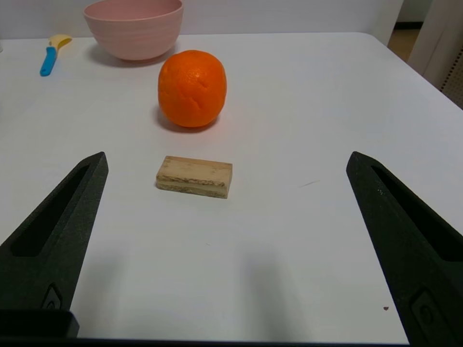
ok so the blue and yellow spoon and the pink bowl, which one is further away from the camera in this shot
The blue and yellow spoon
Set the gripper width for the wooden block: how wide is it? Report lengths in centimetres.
3.2 cm
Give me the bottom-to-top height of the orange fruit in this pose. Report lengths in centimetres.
7.3 cm
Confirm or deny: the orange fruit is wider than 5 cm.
Yes
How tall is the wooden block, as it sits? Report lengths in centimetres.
1.5 cm
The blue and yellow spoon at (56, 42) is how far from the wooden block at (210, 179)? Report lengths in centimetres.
47.1 cm
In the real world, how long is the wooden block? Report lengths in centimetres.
6.4 cm
